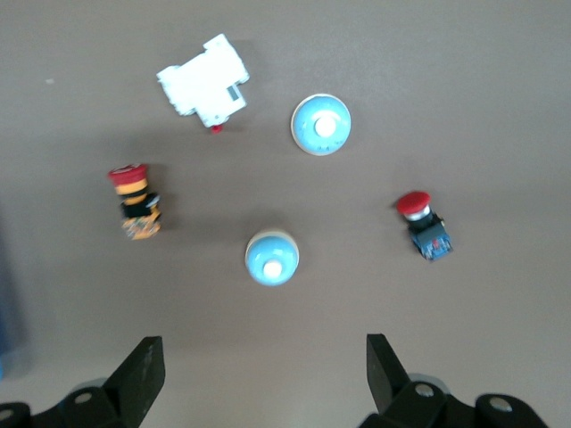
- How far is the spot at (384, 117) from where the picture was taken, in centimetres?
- 37.8 centimetres
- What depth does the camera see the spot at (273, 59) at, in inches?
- 14.0 inches
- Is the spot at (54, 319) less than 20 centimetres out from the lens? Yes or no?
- no
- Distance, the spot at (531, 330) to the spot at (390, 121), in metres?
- 0.356 metres
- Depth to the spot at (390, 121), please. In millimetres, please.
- 380 millimetres
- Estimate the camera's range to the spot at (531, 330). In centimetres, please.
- 47.1 centimetres
